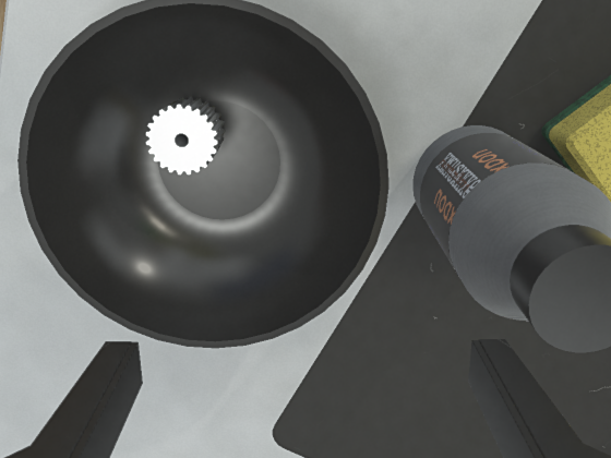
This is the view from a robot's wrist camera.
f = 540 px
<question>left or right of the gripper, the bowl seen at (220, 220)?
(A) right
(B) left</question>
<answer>(B)</answer>
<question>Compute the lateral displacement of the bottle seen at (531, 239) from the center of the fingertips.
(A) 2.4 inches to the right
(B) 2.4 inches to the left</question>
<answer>(A)</answer>
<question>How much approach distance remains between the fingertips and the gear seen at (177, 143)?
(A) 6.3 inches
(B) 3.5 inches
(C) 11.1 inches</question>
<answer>(B)</answer>
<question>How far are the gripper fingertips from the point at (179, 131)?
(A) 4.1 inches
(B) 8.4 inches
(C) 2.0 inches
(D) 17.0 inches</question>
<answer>(A)</answer>
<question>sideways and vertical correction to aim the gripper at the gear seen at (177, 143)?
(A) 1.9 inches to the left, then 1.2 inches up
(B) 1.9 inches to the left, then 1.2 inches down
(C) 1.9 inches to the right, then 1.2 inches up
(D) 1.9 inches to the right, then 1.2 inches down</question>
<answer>(A)</answer>
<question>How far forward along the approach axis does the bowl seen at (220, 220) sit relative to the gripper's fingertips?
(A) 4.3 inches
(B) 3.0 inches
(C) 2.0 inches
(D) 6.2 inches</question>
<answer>(A)</answer>
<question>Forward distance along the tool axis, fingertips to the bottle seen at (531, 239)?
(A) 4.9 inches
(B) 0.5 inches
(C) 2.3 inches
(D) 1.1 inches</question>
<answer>(D)</answer>
